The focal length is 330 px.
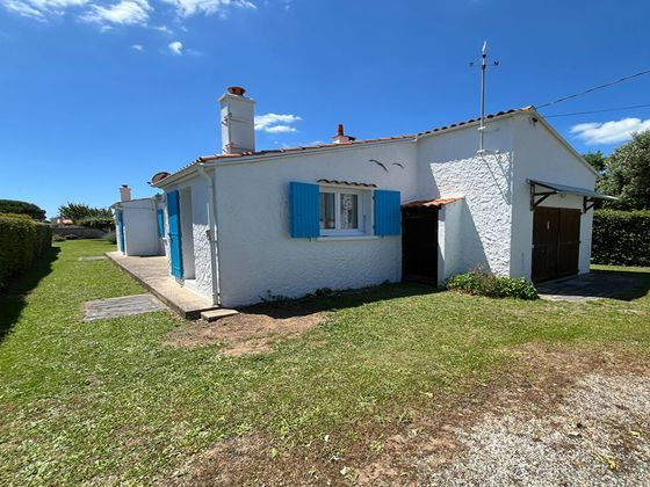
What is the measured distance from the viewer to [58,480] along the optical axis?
2.40 m

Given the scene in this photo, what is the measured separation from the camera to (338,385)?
346 cm

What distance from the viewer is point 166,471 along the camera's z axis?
2.41m

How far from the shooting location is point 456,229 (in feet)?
27.9

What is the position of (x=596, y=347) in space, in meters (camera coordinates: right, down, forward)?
(3.70, 1.42, 4.12)

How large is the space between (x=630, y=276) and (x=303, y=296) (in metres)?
10.4

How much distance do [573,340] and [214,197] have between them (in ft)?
21.3

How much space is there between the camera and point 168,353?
4.71m

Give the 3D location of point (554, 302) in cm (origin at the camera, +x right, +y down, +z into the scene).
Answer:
(498, 127, 665)

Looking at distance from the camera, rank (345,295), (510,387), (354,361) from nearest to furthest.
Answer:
(510,387) → (354,361) → (345,295)

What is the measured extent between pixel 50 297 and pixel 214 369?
6.89 metres

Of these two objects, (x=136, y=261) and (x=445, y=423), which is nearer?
(x=445, y=423)

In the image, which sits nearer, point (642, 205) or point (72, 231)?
point (642, 205)

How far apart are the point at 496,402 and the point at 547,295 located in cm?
575

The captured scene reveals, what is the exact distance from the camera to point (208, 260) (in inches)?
280

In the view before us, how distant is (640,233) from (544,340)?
1170 cm

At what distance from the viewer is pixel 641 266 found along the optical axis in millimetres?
11608

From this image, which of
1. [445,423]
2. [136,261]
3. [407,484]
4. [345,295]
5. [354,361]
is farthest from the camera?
[136,261]

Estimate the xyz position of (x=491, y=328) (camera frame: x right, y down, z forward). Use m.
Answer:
(2.69, 1.37, 5.04)

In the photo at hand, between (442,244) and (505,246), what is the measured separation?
1490 millimetres

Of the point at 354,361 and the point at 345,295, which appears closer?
the point at 354,361

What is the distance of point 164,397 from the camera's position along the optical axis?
11.4 ft

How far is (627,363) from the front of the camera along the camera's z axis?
11.8ft
